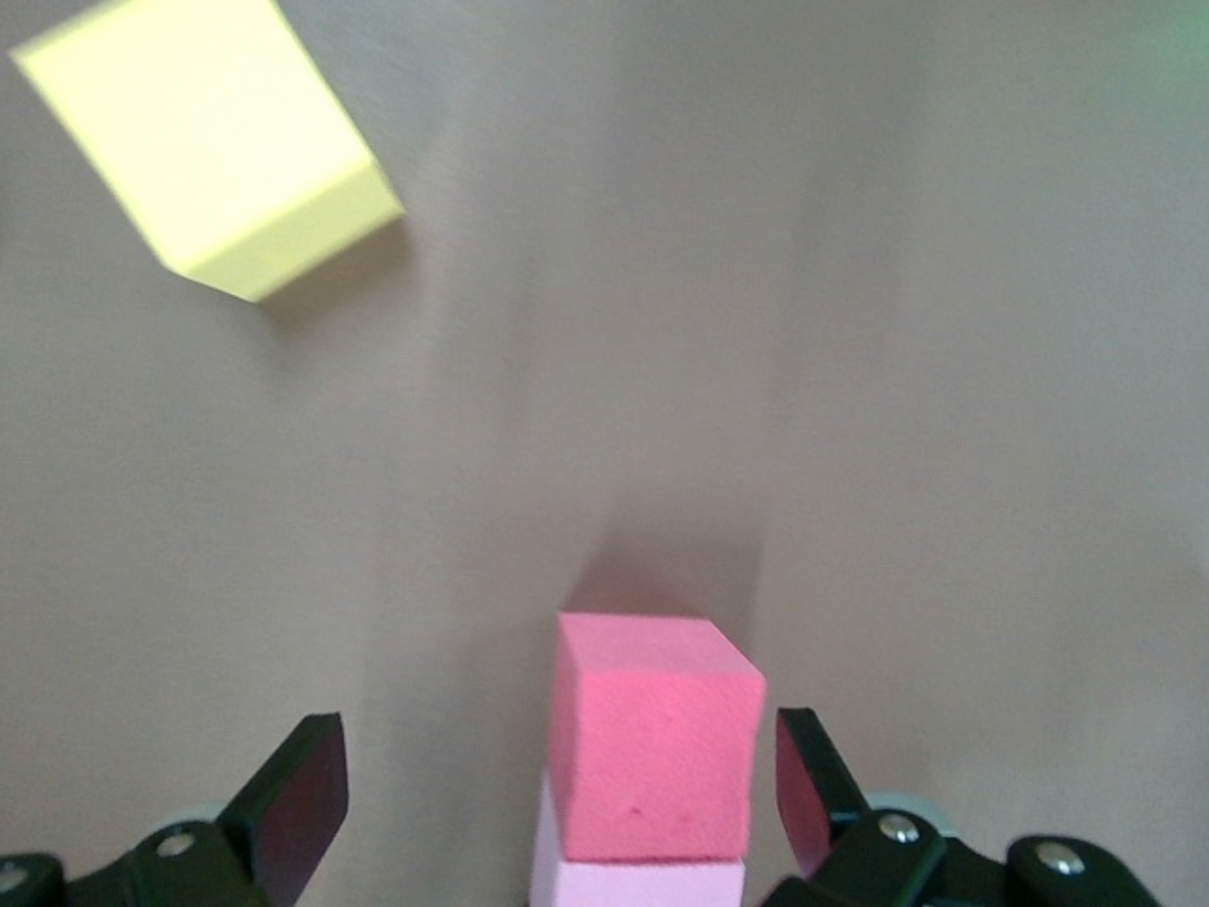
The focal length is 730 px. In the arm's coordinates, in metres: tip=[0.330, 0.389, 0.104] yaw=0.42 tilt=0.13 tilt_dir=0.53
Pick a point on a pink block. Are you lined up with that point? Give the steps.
Pink block: at (656, 698)
Where the gripper would land: (540, 589)
Error right in the image: about 0.031 m
Error up in the image: about -0.018 m
Image right, in the arm's axes = (cos(yaw), sin(yaw)) = (cos(0.42), sin(0.42)) = (0.913, 0.408)
Image up, in the arm's axes = (-sin(yaw), cos(yaw)) = (-0.408, 0.913)
Move = error right * image right + error up * image up = 0.031 * (0.913, 0.408) + (-0.018) * (-0.408, 0.913) = (0.036, -0.004) m
Goal = tip + move = (0.330, 0.389) + (0.036, -0.004) = (0.366, 0.385) m
Distance to move = sqrt(0.036^2 + (-0.004)^2) = 0.036 m
Lined up (within 0.02 m)? 0.036 >= 0.02, so no
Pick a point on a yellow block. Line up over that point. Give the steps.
Yellow block: at (195, 102)
Where the gripper would land: (540, 589)
Error right in the image: about -0.087 m
Error up in the image: about 0.147 m
Image right, in the arm's axes = (cos(yaw), sin(yaw)) = (cos(0.42), sin(0.42)) = (0.913, 0.408)
Image up, in the arm's axes = (-sin(yaw), cos(yaw)) = (-0.408, 0.913)
Move = error right * image right + error up * image up = -0.087 * (0.913, 0.408) + 0.147 * (-0.408, 0.913) = (-0.139, 0.099) m
Goal = tip + move = (0.330, 0.389) + (-0.139, 0.099) = (0.191, 0.488) m
Distance to move = sqrt((-0.139)^2 + 0.099^2) = 0.171 m
Lined up before the move (within 0.02 m)? 0.171 >= 0.02, so no
